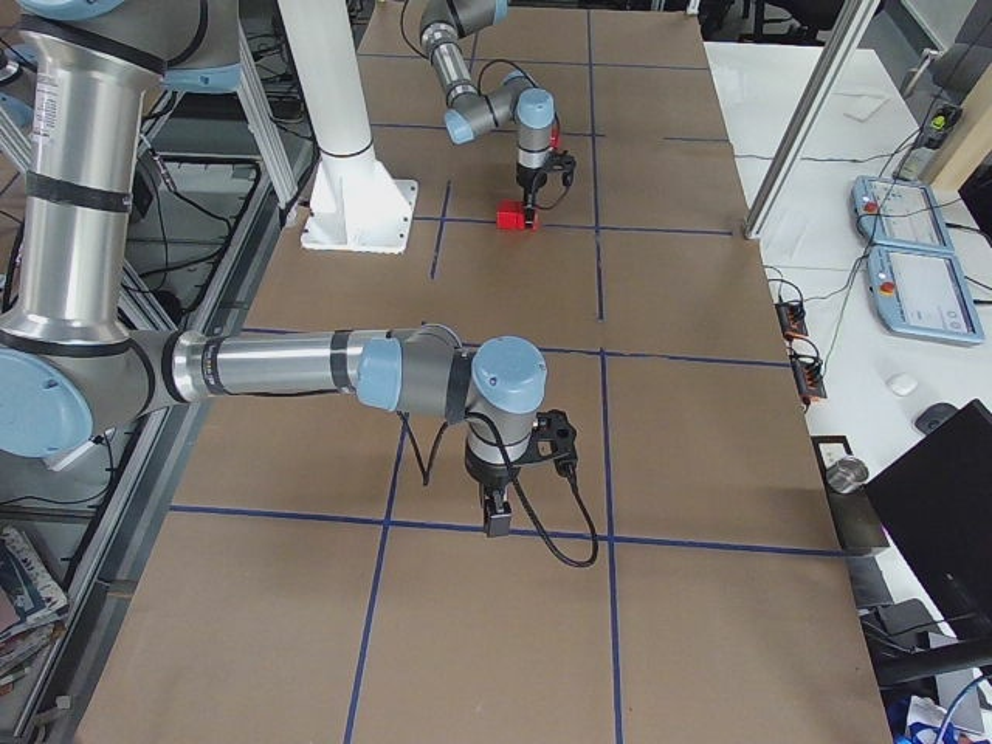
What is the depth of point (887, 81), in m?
2.072
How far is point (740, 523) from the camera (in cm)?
102.5
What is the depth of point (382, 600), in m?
0.950
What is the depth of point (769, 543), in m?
1.004
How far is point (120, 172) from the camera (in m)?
0.572
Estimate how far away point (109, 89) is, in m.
0.543
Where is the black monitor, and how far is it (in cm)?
(936, 498), 85.5 cm
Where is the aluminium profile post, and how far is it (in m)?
(856, 24), 1.015 m
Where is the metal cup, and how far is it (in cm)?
(845, 475), 108.7 cm
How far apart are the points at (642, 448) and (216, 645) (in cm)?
80.7
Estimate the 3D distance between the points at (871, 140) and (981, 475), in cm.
151.4
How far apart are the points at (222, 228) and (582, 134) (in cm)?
166.2
